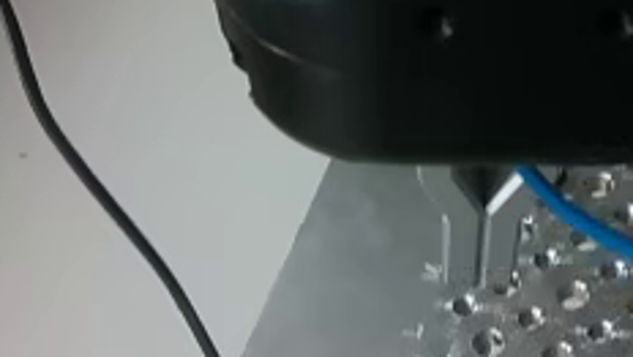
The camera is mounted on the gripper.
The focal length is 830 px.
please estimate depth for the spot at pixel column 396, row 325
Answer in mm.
242 mm.

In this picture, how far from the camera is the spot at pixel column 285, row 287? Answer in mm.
262 mm.

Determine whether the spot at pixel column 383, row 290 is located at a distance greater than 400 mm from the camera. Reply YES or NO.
NO.

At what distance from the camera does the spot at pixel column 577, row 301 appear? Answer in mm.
232 mm.

